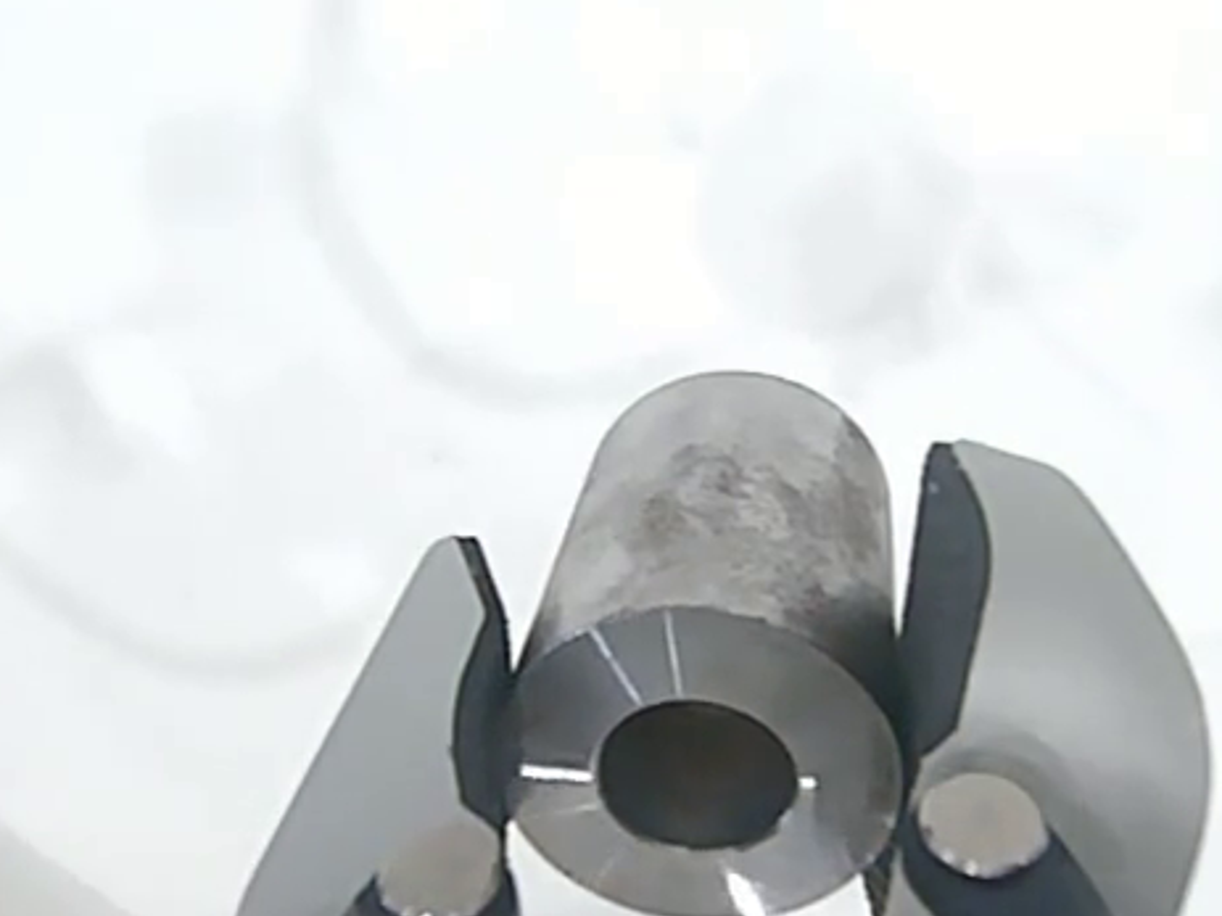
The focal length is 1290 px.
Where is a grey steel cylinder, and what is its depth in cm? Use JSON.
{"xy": [711, 692], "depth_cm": 10.8}
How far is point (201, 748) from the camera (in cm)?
26.9
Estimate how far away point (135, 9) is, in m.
0.183
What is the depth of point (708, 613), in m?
0.105
